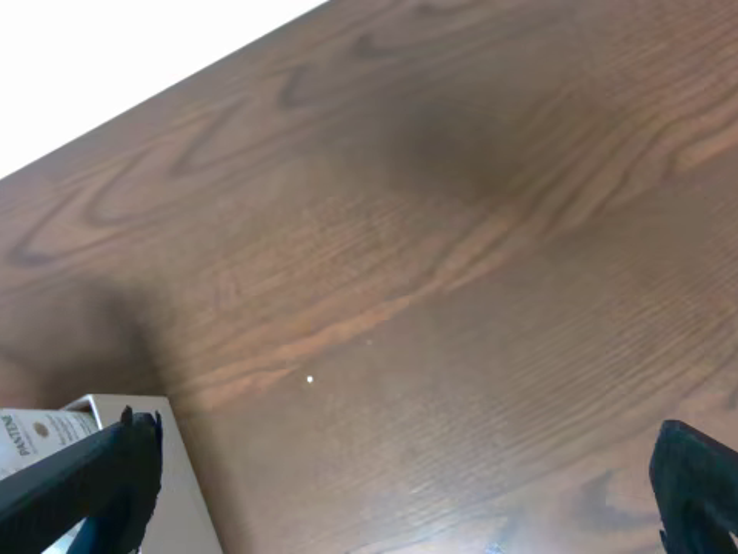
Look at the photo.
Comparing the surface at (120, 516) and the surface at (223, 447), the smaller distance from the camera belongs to the surface at (120, 516).
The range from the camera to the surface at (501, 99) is four hundred sixty-two millimetres.
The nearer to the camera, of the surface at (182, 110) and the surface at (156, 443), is the surface at (156, 443).
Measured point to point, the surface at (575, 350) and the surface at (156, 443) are three hundred fifty-eight millimetres apart.
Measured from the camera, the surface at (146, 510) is ninety-five millimetres away.
